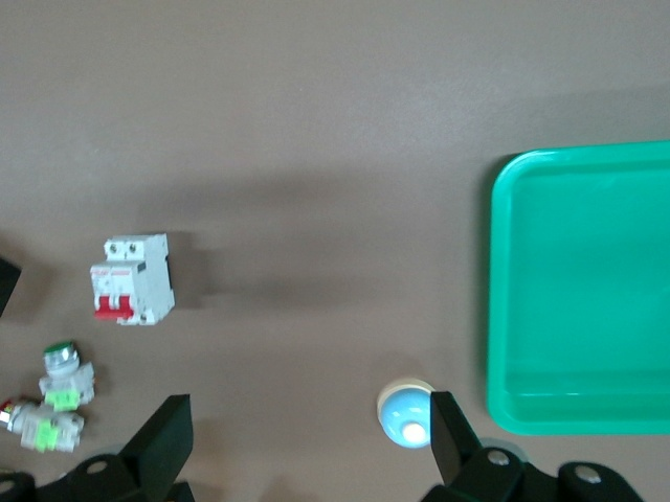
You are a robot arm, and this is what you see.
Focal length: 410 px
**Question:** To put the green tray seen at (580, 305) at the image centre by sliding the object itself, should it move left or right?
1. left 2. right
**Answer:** 1.

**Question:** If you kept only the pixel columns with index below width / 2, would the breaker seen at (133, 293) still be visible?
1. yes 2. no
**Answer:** 1.

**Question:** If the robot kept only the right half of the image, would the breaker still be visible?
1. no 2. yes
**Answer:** 1.

